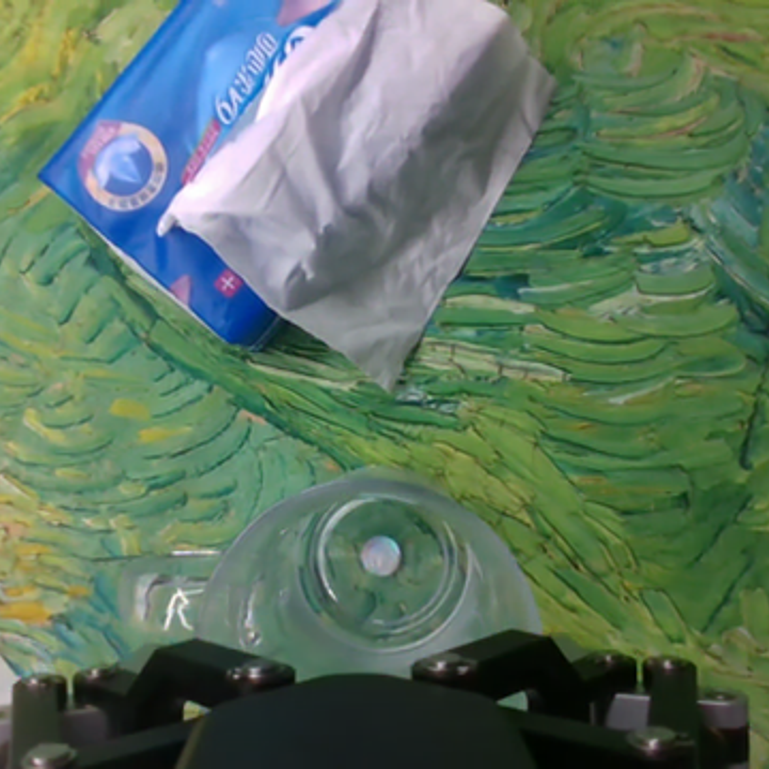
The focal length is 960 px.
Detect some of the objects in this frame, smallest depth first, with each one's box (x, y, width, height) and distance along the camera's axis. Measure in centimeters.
- blue tissue pack: [41, 0, 299, 346], 33.6 cm
- clear glass mug: [122, 470, 418, 209], 37.7 cm

